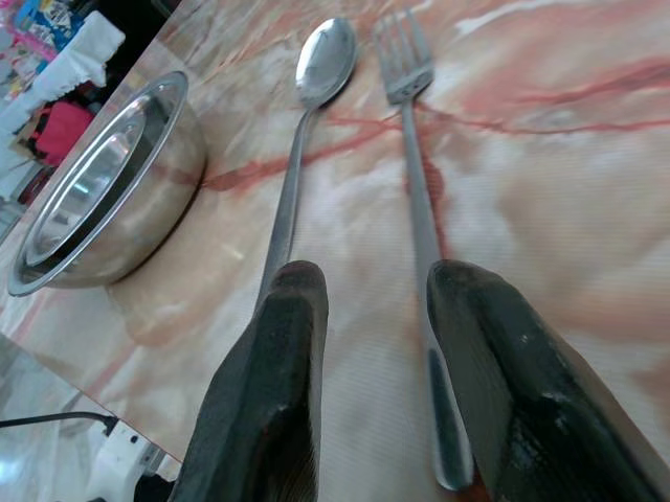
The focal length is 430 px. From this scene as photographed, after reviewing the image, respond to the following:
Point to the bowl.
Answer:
(106, 187)

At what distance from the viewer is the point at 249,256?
0.610 ft

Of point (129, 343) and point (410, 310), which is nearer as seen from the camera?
point (410, 310)

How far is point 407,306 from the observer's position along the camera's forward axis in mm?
122

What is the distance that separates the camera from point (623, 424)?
6.2 centimetres

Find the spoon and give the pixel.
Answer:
[313,95]

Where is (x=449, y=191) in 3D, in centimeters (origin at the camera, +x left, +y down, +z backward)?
(-3.7, -1.9, -13.6)

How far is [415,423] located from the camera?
0.104 m

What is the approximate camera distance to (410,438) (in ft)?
0.335

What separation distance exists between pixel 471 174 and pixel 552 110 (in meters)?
0.030

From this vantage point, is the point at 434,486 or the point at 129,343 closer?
the point at 434,486

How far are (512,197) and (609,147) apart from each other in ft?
0.088

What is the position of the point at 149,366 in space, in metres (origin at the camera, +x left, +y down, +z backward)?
(0.083, 0.052, -0.187)

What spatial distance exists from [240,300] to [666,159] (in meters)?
0.144

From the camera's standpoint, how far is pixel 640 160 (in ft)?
0.343

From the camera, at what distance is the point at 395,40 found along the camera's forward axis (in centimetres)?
21.4

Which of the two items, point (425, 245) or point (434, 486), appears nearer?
point (434, 486)

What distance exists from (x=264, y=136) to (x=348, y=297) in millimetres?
146

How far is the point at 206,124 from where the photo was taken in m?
0.321

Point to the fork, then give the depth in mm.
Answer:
(410, 135), 161 mm
